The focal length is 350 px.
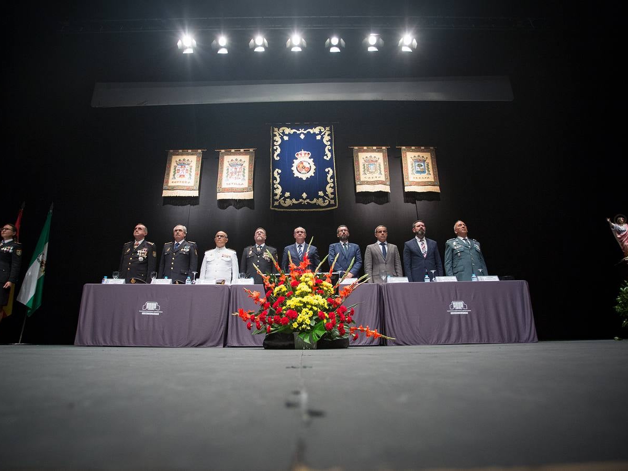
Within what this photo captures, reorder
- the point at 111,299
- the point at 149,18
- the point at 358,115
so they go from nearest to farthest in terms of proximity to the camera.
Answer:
the point at 111,299
the point at 149,18
the point at 358,115

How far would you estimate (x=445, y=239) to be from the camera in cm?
514

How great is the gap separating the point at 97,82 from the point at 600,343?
697cm

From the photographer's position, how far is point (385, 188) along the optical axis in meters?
5.21

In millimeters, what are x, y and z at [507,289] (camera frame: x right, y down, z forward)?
(1794, 502, 3259)

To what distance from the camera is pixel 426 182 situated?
5253 millimetres

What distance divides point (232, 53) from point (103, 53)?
1.90 m

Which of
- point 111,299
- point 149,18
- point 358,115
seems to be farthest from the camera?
point 358,115

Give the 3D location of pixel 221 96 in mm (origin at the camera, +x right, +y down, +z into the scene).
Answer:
(-1492, -2237, 5526)

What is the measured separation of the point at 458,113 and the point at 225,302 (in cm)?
471

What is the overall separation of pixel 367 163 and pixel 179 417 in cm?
515

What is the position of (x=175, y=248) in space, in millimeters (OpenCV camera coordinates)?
(-1713, 159, 4246)

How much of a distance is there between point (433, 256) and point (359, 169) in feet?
5.69

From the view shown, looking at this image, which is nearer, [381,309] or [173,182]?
[381,309]

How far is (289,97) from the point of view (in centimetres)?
556

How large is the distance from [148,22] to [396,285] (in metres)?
4.76

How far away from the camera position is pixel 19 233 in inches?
186

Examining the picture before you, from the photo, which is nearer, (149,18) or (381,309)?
(381,309)

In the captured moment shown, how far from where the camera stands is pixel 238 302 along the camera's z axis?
3252mm

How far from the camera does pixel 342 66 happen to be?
5.44m

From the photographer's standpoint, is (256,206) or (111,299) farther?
(256,206)

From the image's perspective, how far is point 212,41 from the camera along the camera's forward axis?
4.94 metres

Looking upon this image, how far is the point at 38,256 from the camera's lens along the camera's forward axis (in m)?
4.31
